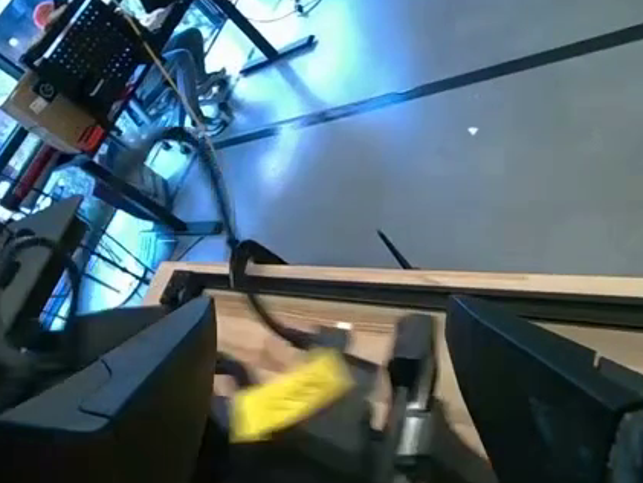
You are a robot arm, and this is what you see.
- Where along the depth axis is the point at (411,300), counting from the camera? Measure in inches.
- The point at (411,300) sits about 20 in away.
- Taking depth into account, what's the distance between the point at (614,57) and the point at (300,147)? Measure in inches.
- Somewhere around 57 in.
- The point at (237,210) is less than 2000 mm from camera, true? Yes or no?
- no
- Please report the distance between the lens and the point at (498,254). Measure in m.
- The camera is 1.51 m from the point at (498,254).
